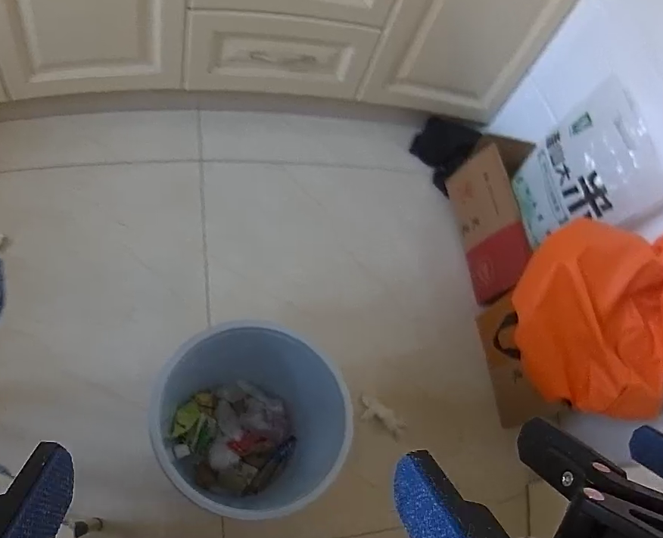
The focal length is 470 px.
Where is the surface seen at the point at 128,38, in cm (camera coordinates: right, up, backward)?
(-38.6, 49.3, -83.9)

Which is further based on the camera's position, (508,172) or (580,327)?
(508,172)

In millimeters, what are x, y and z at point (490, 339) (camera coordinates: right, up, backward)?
(335, -136, -952)

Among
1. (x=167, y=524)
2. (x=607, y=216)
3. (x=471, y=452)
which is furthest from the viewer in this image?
(x=471, y=452)

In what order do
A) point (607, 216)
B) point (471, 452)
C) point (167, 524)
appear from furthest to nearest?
point (471, 452) → point (607, 216) → point (167, 524)

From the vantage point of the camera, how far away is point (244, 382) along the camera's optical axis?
738 mm

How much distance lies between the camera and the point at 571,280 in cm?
65.2

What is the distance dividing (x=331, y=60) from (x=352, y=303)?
0.547 m

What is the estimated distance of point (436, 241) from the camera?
1076 mm

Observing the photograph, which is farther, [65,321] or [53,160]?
[53,160]

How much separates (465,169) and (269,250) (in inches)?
18.66

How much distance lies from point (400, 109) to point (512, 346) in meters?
0.657

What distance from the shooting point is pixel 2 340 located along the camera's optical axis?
68.5 cm

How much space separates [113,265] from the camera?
81.4cm

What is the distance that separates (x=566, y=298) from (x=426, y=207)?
0.504 metres

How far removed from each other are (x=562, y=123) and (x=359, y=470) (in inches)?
29.13

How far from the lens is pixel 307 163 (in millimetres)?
1064

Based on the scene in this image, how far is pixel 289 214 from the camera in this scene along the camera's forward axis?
38.66 inches

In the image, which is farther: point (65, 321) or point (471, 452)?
point (471, 452)

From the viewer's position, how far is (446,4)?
2.940 feet

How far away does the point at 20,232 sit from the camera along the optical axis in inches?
30.88

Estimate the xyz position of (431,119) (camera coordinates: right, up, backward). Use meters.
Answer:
(0.269, 0.388, -1.189)

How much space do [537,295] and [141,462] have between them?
68.0 cm
